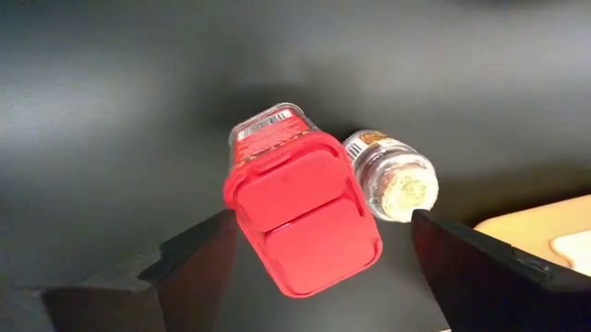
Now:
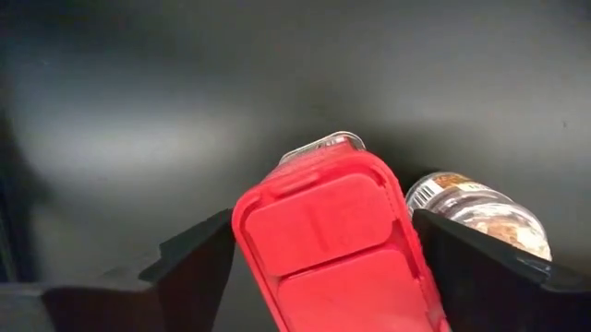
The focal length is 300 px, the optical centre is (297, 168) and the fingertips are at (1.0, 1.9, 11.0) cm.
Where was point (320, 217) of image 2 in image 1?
[294, 184]
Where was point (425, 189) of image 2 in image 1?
[354, 146]
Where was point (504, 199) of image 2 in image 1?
[410, 150]
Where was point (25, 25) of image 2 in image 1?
out of view
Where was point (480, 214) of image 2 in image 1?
[395, 163]
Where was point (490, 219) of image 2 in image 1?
[402, 167]
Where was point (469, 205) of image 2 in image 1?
[388, 157]
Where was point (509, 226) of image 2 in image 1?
[414, 170]
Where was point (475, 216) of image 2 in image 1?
[392, 165]
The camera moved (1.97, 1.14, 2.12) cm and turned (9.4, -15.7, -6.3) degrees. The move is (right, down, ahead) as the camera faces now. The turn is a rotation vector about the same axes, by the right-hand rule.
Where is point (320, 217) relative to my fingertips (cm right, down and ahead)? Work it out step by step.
Same point in image 1: (294, 184)
Lens distortion: small
Corrected for the turn = (294, 184) rotated by (-9.4, 15.7, 6.3) degrees = (374, 240)
Parallax in x = 374 - 320 = 54 px
Pixels from centre = 374 - 297 = 77 px
Depth = (focal length × move right - pixels from centre × move ahead) / parallax = (300 × 1.97 - 77 × 2.12) / 54 = (591 - 163.24) / 54 = 427.76 / 54 = 7.9 cm
Right of the camera = (x - centre x) × depth / focal length = (320 - 297) × 7.9 / 300 = 0.6 cm
Down from the camera = (y - centre y) × depth / focal length = (217 - 168) × 7.9 / 300 = 1.3 cm
Offset = (right, down, depth) - fingertips = (0.6, 1.3, 7.9) - (1.0, 1.9, 11.0) = (-0.4, -0.6, -3.1) cm
If I closed now, would that point be between the fingertips? maybe
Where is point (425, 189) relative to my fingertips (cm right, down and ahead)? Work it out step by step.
Same point in image 1: (354, 146)
Lens distortion: small
Corrected for the turn = (354, 146) rotated by (-9.4, 15.7, 6.3) degrees = (446, 208)
Parallax in x = 446 - 425 = 21 px
Pixels from centre = 446 - 297 = 149 px
Depth = (focal length × move right - pixels from centre × move ahead) / parallax = (300 × 1.97 - 149 × 2.12) / 21 = (591 - 315.88) / 21 = 275.12 / 21 = 13.1 cm
Right of the camera = (x - centre x) × depth / focal length = (425 - 297) × 13.1 / 300 = 5.6 cm
Down from the camera = (y - centre y) × depth / focal length = (189 - 168) × 13.1 / 300 = 0.9 cm
Offset = (right, down, depth) - fingertips = (5.6, 0.9, 13.1) - (1.0, 1.9, 11.0) = (4.6, -1.0, 2.1) cm
If I closed now, would that point be between the fingertips? no
